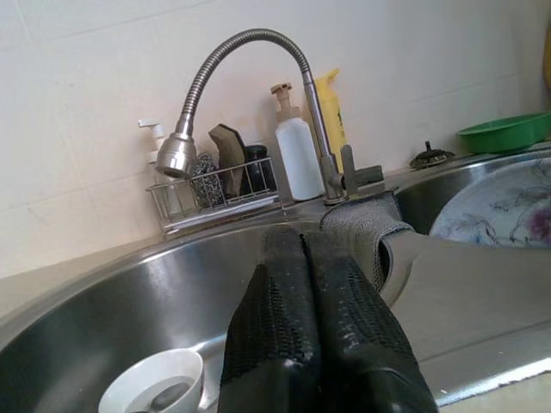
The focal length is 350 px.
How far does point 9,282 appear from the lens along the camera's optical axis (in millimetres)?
557

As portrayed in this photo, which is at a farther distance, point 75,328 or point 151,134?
point 151,134

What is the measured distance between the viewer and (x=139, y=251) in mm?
527

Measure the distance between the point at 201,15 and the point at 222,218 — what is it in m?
0.341

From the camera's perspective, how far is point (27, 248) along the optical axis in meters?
0.594

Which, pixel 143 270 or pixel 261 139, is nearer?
pixel 143 270

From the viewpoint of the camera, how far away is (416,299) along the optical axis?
0.217 meters

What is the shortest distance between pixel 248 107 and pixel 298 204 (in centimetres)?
19.5

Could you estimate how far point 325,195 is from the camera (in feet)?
1.874

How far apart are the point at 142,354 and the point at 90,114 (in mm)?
392

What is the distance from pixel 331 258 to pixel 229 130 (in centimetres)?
49.0

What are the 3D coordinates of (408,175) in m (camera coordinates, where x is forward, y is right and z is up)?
(0.595, 0.222, 0.052)

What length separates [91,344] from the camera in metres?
0.418

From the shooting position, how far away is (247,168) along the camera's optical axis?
1.835 feet

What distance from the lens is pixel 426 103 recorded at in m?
0.673

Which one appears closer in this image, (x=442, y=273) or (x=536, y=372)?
(x=536, y=372)

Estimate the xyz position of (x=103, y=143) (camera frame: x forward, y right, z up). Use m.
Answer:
(0.589, -0.294, 0.107)

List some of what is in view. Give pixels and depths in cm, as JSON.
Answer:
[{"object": "grey cloth", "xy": [366, 227], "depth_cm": 37.4}, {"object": "tap", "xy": [305, 64], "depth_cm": 48.9}]
